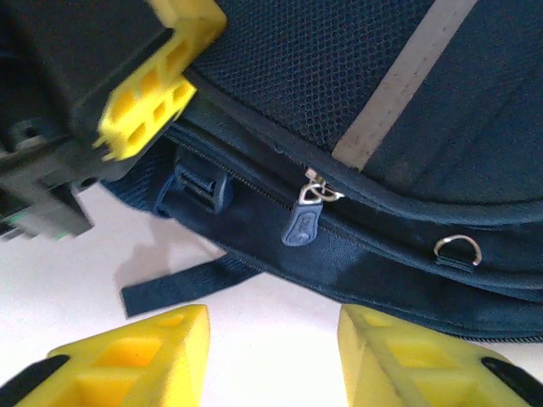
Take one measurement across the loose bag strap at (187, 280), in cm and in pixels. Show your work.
Real size ≈ 2.3 cm
Opposite edges: (184, 270), (194, 299)
Size in the image = √((194 - 184)² + (299 - 270)²) = 31 px
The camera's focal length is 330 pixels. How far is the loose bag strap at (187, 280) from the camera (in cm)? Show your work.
Distance from the camera = focal length × real size / size in the image = 330 × 2.3 / 31 = 24.5 cm
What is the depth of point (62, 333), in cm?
28.9
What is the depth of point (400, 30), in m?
0.094
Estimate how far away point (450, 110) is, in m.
0.092
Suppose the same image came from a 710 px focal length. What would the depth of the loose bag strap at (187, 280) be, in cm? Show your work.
Distance from the camera = focal length × real size / size in the image = 710 × 2.3 / 31 = 52.7 cm
